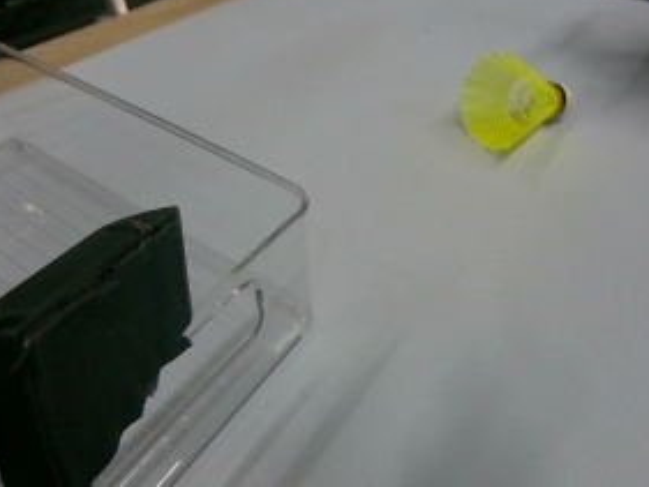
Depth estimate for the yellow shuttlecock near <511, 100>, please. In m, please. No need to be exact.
0.35
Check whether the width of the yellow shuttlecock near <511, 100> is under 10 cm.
yes
